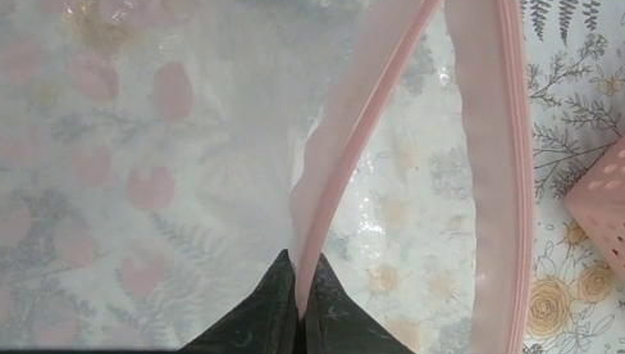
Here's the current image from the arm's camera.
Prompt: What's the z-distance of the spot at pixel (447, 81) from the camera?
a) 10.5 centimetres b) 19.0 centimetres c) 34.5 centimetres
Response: c

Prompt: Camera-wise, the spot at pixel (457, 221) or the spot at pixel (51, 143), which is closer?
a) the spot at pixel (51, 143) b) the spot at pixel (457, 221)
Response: a

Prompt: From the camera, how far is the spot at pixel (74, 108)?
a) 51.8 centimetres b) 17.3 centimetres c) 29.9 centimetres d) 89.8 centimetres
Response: c

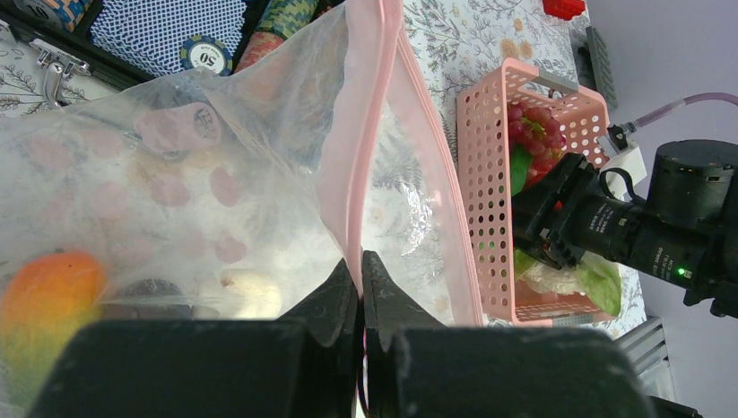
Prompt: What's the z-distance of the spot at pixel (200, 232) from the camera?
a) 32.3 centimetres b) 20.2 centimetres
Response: a

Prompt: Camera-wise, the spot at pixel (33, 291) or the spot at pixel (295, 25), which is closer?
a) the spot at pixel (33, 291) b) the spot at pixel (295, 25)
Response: a

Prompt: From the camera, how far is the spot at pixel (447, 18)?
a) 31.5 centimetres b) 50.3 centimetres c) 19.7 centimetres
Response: b

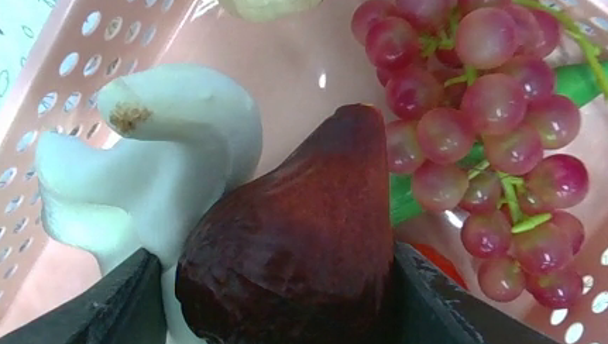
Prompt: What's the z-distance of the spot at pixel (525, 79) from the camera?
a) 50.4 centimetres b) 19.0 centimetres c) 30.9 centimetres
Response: b

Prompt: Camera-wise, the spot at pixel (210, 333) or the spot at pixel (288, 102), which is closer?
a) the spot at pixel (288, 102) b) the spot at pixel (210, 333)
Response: b

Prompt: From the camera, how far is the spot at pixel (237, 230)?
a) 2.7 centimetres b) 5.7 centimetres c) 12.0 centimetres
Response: c

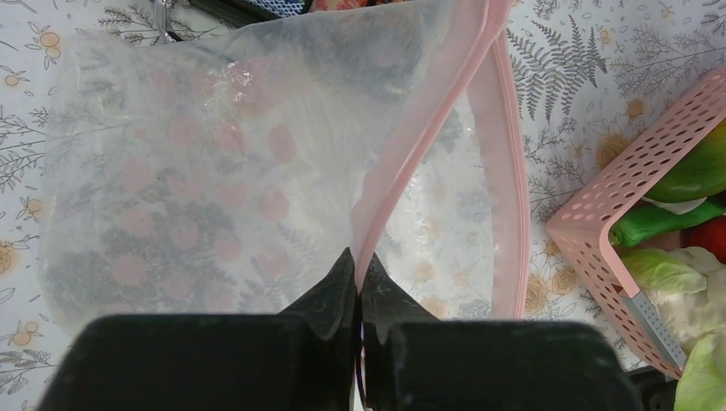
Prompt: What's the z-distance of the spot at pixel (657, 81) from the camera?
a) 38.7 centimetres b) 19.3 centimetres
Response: a

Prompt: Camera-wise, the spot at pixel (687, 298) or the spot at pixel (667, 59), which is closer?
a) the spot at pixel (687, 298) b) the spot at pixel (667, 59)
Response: a

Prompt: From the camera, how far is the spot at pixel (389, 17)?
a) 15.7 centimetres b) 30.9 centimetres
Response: b

